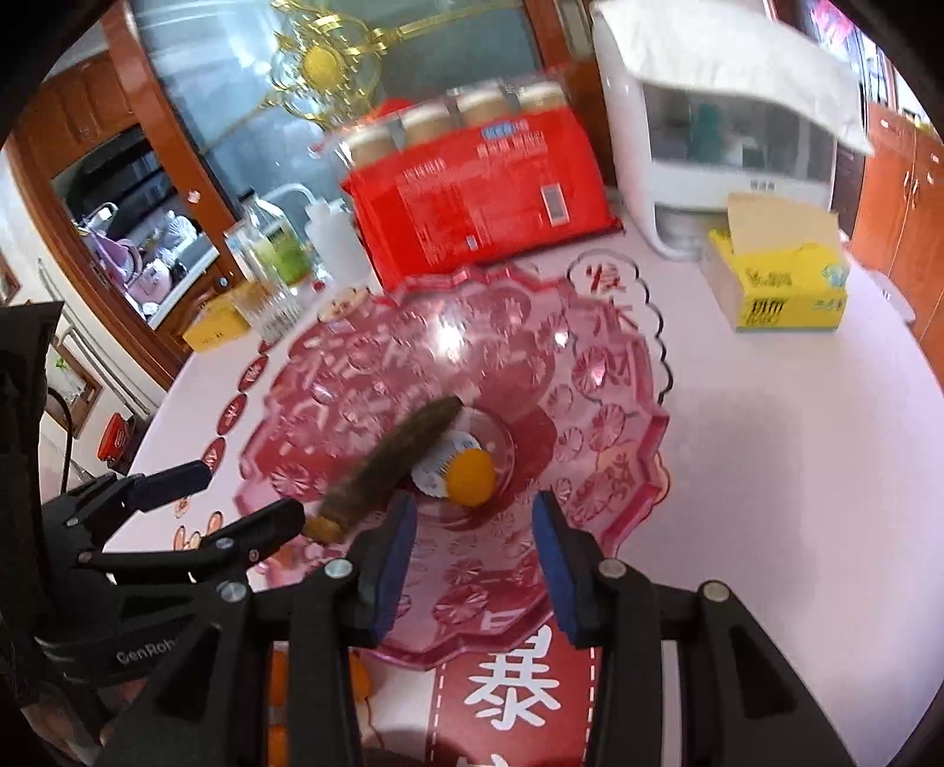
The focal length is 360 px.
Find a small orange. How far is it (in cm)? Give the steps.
Location: (470, 475)
Edges: (470, 449), (470, 507)
Size in pixels = 507 - 449 = 58 px
True size: about 3.6 cm
Distance from the camera = focal length * true size / size in pixels = 360 * 3.6 / 58 = 22.3 cm
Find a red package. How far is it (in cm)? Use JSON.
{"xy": [506, 187], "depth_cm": 32.5}
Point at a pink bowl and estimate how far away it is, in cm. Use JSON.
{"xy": [546, 366], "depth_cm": 25.2}
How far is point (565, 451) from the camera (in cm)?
21.4
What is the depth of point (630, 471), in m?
0.149
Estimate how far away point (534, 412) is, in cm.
25.3
